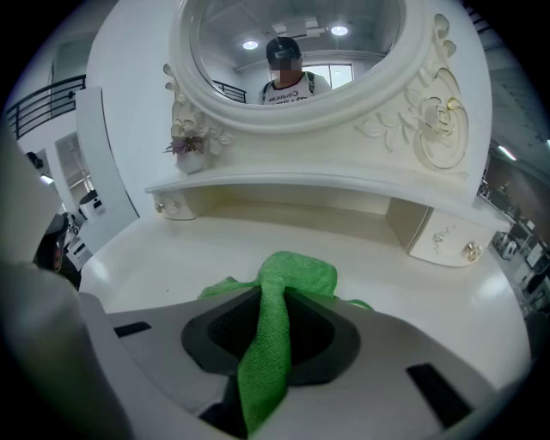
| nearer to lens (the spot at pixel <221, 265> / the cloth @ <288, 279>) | The cloth @ <288, 279> |
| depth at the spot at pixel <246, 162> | 26.1cm |
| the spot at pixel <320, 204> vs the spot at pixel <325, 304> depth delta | 18.1cm |
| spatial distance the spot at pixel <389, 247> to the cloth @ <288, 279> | 15.3cm |
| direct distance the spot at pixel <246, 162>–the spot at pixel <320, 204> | 17.9cm |
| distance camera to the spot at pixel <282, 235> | 19.3cm |
